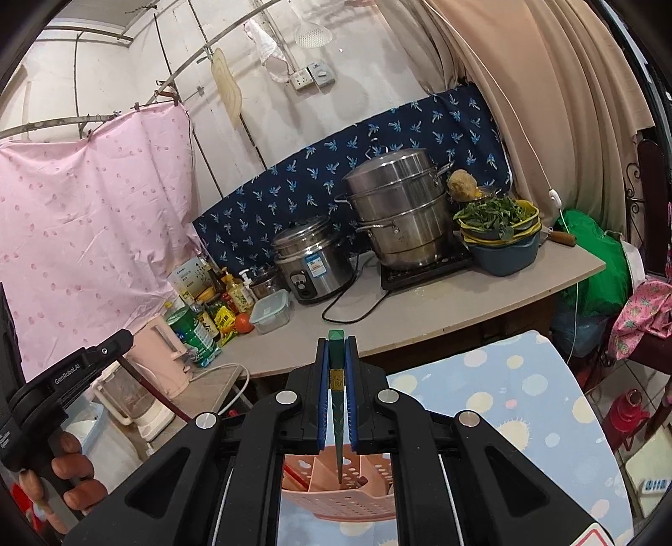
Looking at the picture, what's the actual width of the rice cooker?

232 mm

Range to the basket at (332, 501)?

218 mm

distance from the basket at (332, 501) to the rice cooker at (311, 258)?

708 mm

